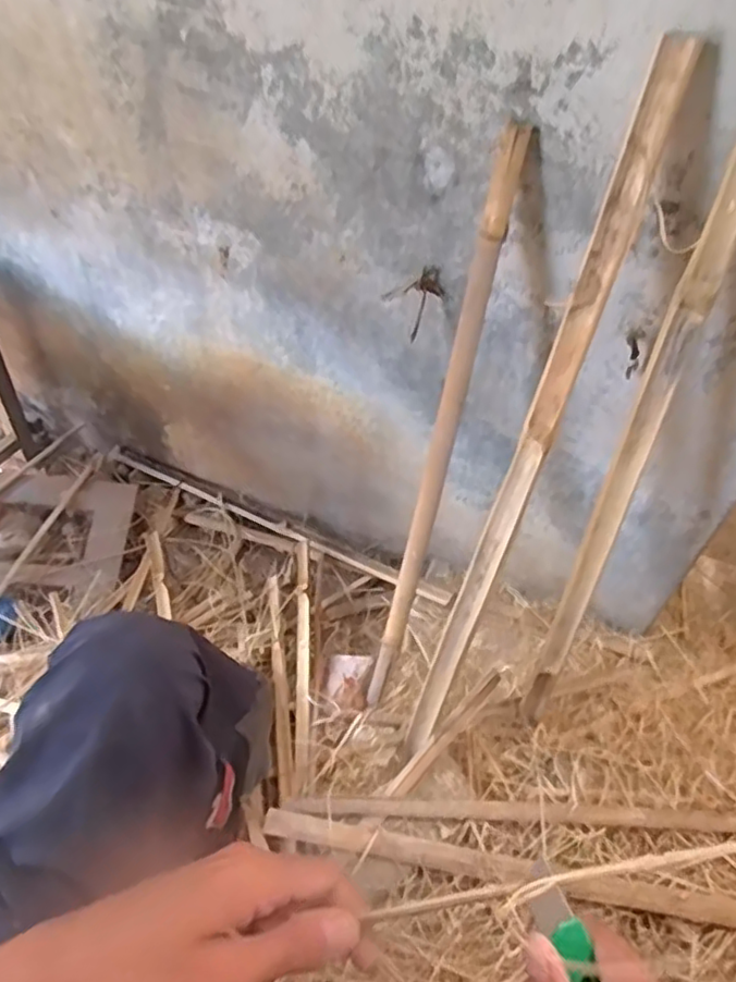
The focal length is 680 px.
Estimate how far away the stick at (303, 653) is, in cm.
104.4
